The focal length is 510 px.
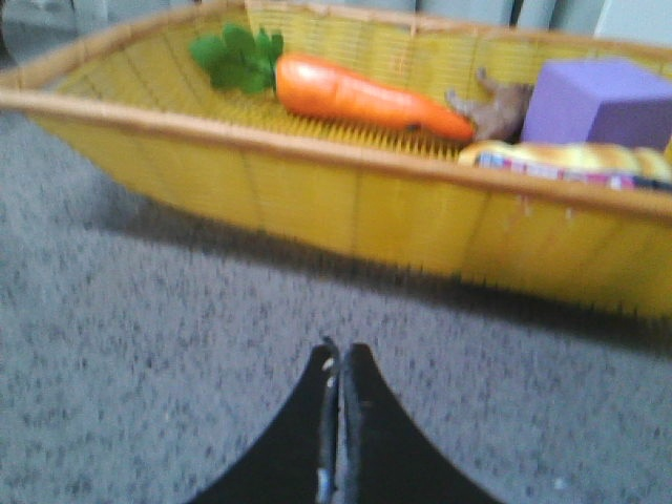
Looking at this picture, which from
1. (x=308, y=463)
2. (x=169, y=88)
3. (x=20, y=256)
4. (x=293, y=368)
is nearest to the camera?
(x=308, y=463)

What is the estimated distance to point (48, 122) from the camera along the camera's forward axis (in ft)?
0.679

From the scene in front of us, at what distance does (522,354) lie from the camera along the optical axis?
203 mm

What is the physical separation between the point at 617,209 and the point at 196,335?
5.98 inches

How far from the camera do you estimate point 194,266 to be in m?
0.230

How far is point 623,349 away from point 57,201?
270mm

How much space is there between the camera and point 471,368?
0.194 metres

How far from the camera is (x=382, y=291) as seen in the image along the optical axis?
0.743ft

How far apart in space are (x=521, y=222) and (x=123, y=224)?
0.183 m

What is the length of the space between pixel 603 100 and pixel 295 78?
192mm

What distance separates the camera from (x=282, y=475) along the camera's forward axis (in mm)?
68

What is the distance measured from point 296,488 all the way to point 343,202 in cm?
14.1

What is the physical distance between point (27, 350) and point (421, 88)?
1.062ft

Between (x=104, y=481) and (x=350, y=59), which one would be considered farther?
(x=350, y=59)

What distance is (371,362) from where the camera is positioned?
10.0 centimetres

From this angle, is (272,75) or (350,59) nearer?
(272,75)

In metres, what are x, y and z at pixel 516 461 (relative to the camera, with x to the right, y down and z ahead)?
(0.056, 0.070, 0.165)

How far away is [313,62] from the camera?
35.9cm

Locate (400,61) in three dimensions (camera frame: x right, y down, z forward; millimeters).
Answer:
(48, -141, 406)

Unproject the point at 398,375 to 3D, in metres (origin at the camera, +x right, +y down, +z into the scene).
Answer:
(0.021, 0.049, 0.189)

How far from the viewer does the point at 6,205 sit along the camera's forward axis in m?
0.255

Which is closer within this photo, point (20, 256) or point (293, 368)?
point (293, 368)

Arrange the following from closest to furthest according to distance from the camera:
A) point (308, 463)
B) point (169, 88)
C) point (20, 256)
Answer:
point (308, 463) < point (20, 256) < point (169, 88)
